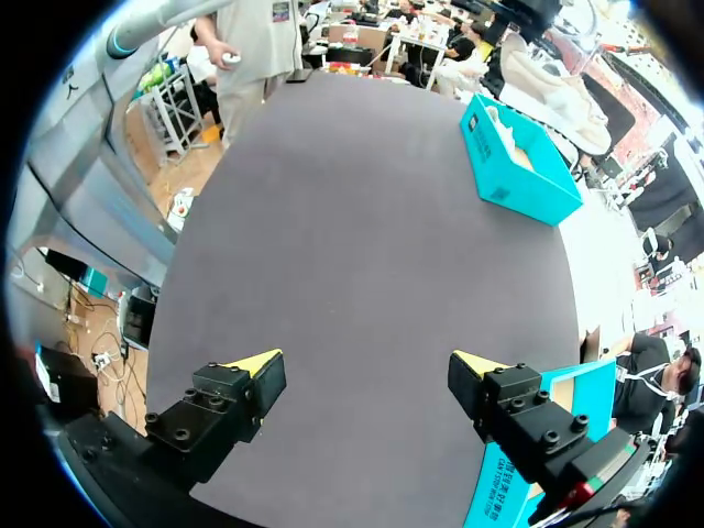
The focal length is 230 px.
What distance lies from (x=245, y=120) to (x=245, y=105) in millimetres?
75

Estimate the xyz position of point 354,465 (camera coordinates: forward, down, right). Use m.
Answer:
(0.266, 0.305, -0.021)

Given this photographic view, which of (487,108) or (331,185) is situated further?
(487,108)

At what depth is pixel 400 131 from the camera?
0.552 m

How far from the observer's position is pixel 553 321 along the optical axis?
1.354 ft

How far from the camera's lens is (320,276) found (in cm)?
37.2

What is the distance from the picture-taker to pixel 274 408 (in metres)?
0.284

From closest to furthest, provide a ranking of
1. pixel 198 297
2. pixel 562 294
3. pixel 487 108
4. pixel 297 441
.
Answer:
pixel 297 441 < pixel 198 297 < pixel 562 294 < pixel 487 108

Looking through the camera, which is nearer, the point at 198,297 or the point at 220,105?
the point at 198,297

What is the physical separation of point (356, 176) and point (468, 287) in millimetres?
318

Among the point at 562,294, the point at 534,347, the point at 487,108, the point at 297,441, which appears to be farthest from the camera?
the point at 487,108

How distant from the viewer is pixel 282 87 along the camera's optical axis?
590 millimetres

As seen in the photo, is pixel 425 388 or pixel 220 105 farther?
pixel 220 105

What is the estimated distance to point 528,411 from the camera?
0.163 feet

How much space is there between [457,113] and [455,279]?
67.2cm

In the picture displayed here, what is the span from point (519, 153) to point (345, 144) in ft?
2.078

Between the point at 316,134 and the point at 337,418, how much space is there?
0.605 m

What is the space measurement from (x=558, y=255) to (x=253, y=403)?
72.4cm

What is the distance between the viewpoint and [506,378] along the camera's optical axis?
0.065 m

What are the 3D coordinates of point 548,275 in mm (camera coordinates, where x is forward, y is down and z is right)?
(457, 12, 456)

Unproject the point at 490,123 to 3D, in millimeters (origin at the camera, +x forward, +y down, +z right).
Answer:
(444, -376, 312)

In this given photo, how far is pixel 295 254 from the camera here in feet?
1.242

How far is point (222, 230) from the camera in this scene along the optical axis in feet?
1.225
